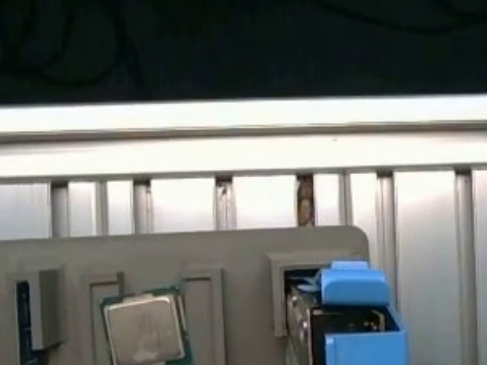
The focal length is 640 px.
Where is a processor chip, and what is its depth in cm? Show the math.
Position in the image: (146, 333)
Edges: (108, 339), (183, 326)
Size in pixels = sqrt((183 - 108)^2 + (339 - 326)^2) = 76 px
Real size ≈ 3.5 cm
Depth = focal length * real size / size in pixels = 640 * 3.5 / 76 = 29.5 cm
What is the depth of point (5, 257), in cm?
30.3
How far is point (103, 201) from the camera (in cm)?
31.4
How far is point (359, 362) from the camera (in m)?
0.160
